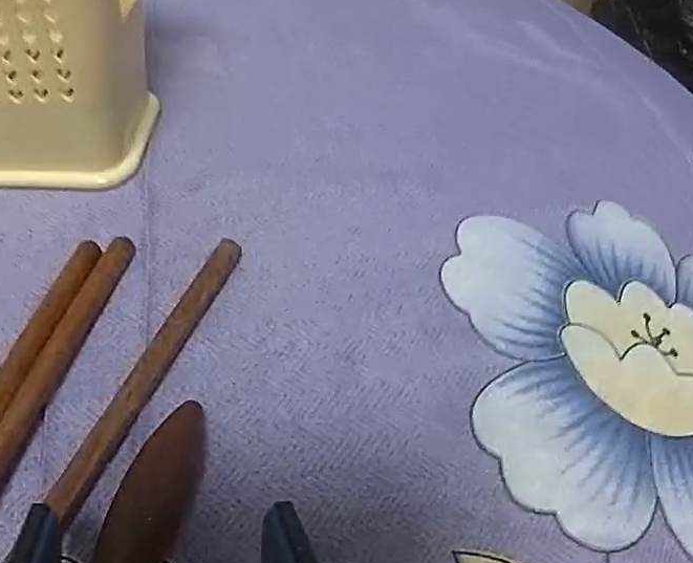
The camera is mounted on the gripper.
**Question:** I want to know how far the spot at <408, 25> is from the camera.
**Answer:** around 31.9 cm

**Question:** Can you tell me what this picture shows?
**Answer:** A purple cloth with a large blue and white flower print has several slim brown wooden-looking pieces lying on it, near a cream container with small holes in its side.

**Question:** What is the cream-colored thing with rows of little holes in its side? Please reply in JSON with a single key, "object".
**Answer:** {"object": "perforated container"}

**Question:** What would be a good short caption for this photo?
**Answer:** Wooden utensils on floral cloth

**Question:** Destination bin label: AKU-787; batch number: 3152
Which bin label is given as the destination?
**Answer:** The destination bin label is AKU-787.

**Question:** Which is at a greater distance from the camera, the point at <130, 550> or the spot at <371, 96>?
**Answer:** the spot at <371, 96>

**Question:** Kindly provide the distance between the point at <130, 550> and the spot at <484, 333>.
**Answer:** around 11.3 cm

